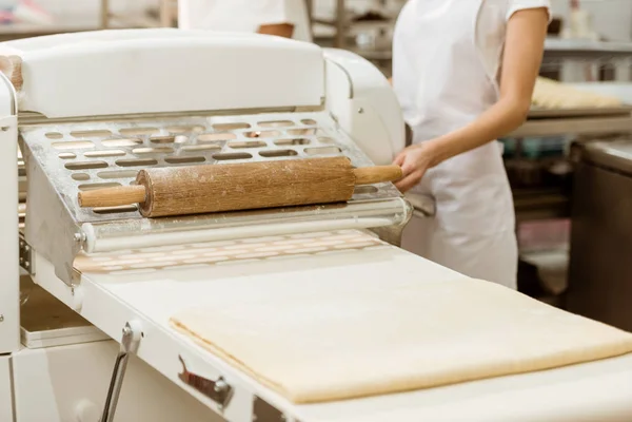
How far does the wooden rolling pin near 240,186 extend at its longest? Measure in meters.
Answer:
0.60 m, roughly.
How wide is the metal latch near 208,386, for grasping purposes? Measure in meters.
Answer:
Probably around 0.04 m.
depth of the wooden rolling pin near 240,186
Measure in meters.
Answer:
The wooden rolling pin near 240,186 sits about 2.81 m away.
